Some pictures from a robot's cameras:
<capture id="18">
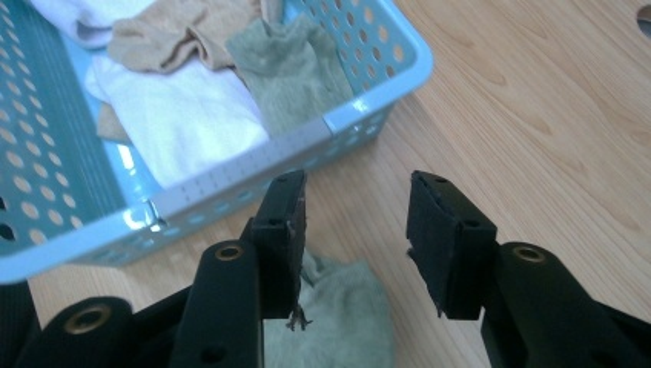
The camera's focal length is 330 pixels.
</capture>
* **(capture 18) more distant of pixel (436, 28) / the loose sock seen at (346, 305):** pixel (436, 28)
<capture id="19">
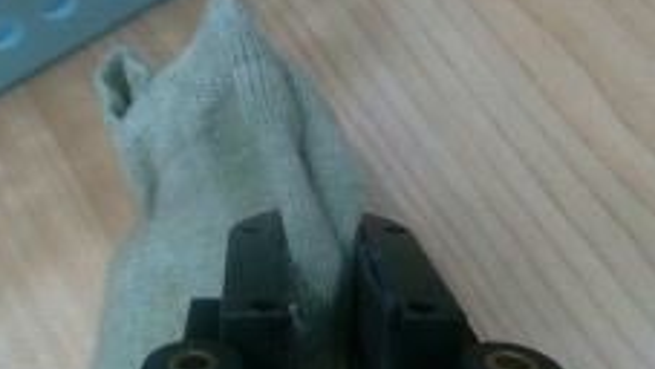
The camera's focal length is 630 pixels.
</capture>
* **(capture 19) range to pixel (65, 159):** 0.155 m
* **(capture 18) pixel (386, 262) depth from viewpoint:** 0.209 m
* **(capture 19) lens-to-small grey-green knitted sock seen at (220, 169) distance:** 0.117 m
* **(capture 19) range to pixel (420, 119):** 0.167 m
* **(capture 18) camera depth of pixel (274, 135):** 0.208 m
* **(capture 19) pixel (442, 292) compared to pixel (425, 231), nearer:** pixel (442, 292)
